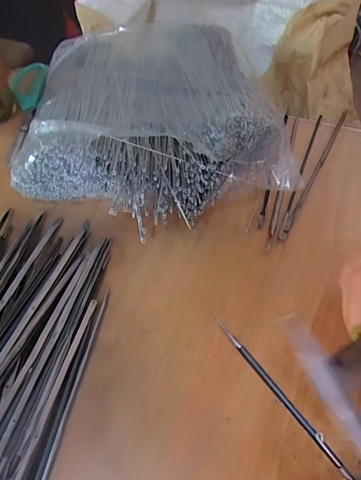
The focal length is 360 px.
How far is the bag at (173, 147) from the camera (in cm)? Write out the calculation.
Endpoints: (9, 165), (296, 165)
Actual size ≈ 27.0 cm
Size in pixels = 296 - 9 = 287 px
Distance from the camera = focal length · actual size / size in pixels = 360 · 27.0 / 287 = 33.9 cm
